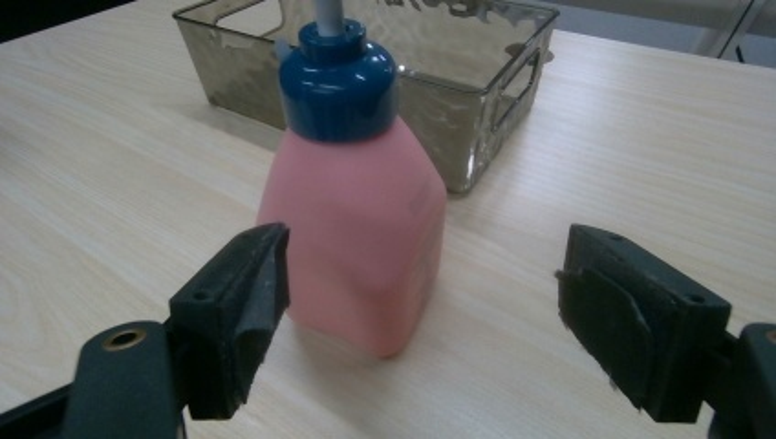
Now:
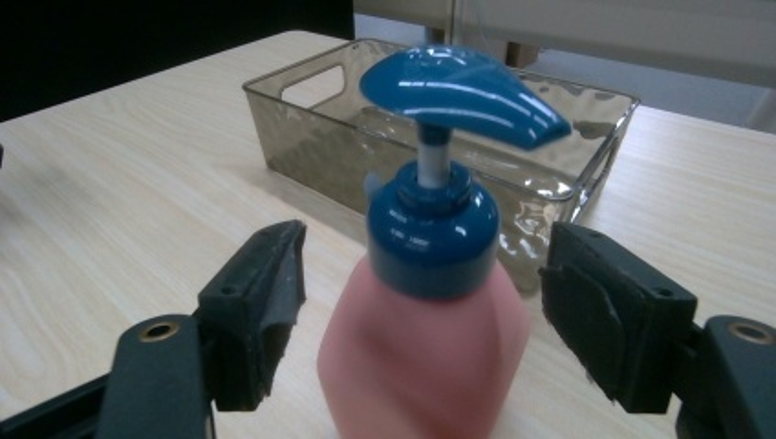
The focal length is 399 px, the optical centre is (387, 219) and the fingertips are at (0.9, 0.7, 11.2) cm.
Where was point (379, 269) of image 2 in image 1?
[294, 123]
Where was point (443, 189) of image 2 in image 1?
[340, 36]
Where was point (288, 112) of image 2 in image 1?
[223, 39]
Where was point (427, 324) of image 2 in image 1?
[340, 168]
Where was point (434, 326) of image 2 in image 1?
[346, 168]
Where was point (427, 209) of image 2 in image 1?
[328, 54]
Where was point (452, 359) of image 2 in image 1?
[367, 197]
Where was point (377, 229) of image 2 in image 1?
[288, 85]
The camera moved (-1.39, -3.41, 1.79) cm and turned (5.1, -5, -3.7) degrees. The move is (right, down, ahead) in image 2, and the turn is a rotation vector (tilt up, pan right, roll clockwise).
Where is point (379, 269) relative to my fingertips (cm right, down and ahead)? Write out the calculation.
In image 1: (294, 123)
Lens distortion: small
Corrected for the turn = (294, 123) rotated by (-5.1, 5, 3.7) degrees = (336, 157)
Disparity in y = 157 - 269 = -112 px
Pixels from centre = 157 - 219 = -62 px
Depth = (focal length * move down - pixels from centre * move ahead) / disparity = (399 * (-3.41) - (-62) * 1.79) / (-112) = (-1360.59 - (-110.98)) / (-112) = -1249.61 / (-112) = 11.2 cm
Right of the camera = (x - centre x) * depth / focal length = (379 - 387) * 11.2 / 399 = -0.2 cm
Down from the camera = (y - centre y) * depth / focal length = (269 - 219) * 11.2 / 399 = 1.4 cm
From the fingertips = (right, down, depth) - fingertips = (-0.2, 1.4, 11.2) - (0.9, 0.7, 11.2) = (-1.1, 0.7, 0.0) cm
If I closed now, would that point be between the fingertips? yes
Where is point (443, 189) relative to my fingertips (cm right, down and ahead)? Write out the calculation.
In image 1: (340, 36)
Lens distortion: small
Corrected for the turn = (340, 36) rotated by (-5.1, 5, 3.7) degrees = (386, 77)
Disparity in y = 77 - 189 = -112 px
Pixels from centre = 77 - 219 = -142 px
Depth = (focal length * move down - pixels from centre * move ahead) / disparity = (399 * (-3.41) - (-142) * 1.79) / (-112) = (-1360.59 - (-254.18)) / (-112) = -1106.41 / (-112) = 9.9 cm
Right of the camera = (x - centre x) * depth / focal length = (443 - 387) * 9.9 / 399 = 1.4 cm
Down from the camera = (y - centre y) * depth / focal length = (189 - 219) * 9.9 / 399 = -0.7 cm
From the fingertips = (right, down, depth) - fingertips = (1.4, -0.7, 9.9) - (0.9, 0.7, 11.2) = (0.5, -1.4, -1.3) cm
If I closed now, would that point be between the fingertips? maybe
